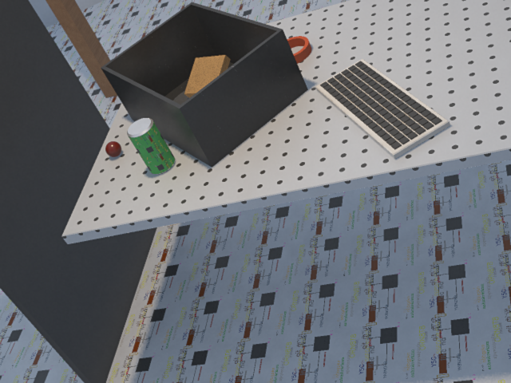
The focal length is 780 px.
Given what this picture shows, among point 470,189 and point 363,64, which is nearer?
point 363,64

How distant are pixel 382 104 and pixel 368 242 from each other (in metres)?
0.69

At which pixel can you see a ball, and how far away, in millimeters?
[113,148], 1906 millimeters

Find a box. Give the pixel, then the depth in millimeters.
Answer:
(205,72), 1905 millimeters

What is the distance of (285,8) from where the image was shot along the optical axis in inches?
139.16

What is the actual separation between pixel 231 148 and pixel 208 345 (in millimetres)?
688

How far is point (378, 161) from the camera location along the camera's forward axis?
1.53 m

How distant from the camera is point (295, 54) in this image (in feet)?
6.29

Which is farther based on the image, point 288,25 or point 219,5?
point 219,5

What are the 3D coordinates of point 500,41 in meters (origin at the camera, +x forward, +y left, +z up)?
(1.674, -0.527, 0.324)

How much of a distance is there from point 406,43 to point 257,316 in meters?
0.87

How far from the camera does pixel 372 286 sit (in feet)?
6.94

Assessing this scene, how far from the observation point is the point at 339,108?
66.97 inches

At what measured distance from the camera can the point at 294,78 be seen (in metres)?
1.79

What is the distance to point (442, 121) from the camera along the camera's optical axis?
1.53 meters

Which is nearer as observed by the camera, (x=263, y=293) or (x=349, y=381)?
(x=349, y=381)

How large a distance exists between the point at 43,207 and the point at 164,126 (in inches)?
19.78

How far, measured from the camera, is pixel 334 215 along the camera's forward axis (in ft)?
7.82

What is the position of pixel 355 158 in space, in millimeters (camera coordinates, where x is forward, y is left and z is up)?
(1569, -202, 67)
